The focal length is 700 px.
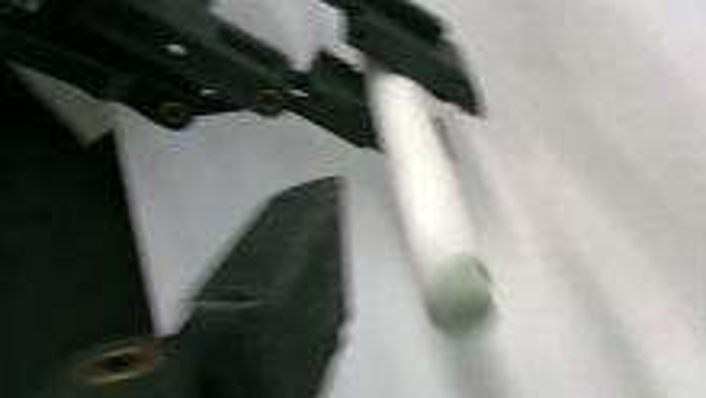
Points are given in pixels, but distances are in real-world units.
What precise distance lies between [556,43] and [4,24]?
15.1 cm

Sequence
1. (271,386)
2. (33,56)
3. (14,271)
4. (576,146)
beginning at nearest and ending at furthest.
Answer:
(271,386)
(33,56)
(576,146)
(14,271)

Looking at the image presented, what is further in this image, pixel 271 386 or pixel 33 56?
pixel 33 56

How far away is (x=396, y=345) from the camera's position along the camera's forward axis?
20.0 centimetres

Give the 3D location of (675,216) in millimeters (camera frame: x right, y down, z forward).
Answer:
(89, 5, 182)

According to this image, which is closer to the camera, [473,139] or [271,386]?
[271,386]

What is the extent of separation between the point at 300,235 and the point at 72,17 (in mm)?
102

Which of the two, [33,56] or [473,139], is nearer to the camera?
[33,56]

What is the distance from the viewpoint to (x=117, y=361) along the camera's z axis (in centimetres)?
7.4

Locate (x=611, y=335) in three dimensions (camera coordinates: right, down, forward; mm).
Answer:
(69, 36, 177)

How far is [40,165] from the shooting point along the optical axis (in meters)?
0.304

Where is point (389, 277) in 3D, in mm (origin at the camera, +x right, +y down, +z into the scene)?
(12, 23, 209)

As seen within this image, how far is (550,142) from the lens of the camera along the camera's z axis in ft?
0.674

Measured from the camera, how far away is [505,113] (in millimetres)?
215

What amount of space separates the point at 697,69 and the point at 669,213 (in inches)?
1.90

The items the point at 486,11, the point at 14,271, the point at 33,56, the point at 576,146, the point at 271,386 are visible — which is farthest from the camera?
the point at 14,271

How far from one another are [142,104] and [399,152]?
6.6 cm

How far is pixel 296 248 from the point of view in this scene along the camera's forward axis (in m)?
0.084

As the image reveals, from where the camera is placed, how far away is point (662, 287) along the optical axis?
0.579 ft

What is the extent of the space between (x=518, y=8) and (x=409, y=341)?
116mm

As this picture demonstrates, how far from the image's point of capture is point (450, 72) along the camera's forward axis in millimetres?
168

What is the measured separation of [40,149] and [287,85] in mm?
173

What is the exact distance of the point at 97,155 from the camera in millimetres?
295
